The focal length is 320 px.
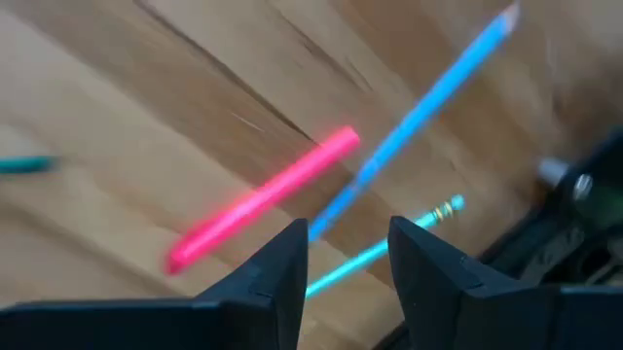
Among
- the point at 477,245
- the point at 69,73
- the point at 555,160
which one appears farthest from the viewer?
the point at 477,245

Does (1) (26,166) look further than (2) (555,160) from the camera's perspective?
No

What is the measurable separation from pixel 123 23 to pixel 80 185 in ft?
0.308

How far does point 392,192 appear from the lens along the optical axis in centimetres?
20.4

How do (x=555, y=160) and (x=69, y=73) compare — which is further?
(x=555, y=160)

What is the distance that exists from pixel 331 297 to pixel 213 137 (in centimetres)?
14.2

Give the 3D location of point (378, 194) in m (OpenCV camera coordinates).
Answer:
(0.041, 0.012, 0.204)

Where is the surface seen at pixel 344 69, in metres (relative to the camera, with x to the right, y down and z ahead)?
(0.016, -0.058, 0.172)

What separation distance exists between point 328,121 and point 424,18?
0.073 metres

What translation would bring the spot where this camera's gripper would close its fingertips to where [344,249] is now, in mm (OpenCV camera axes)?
(10, 31, 108)

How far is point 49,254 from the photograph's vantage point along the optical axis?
19.5cm

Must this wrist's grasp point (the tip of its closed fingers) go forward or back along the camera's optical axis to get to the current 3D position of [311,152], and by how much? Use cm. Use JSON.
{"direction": "forward", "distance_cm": 7.9}

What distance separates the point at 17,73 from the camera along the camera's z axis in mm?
155

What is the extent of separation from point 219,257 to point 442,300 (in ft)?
0.556

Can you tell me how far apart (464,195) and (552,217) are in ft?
0.188

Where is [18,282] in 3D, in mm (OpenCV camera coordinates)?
(-189, 67, 200)

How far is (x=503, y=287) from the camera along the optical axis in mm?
59

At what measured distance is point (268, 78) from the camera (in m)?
0.169

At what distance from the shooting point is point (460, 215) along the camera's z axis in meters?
0.216

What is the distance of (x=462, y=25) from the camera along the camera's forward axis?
16.9cm

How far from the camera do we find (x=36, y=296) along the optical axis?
0.206 metres

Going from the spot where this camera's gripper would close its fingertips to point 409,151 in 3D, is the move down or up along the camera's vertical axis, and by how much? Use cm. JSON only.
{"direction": "up", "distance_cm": 3.4}

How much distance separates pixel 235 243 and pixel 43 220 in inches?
4.43

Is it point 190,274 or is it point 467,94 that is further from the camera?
point 190,274

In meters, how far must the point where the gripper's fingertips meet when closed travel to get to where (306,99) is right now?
0.092

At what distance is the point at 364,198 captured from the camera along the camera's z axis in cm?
20.4

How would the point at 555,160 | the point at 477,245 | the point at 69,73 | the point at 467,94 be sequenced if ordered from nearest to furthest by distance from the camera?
1. the point at 69,73
2. the point at 467,94
3. the point at 555,160
4. the point at 477,245
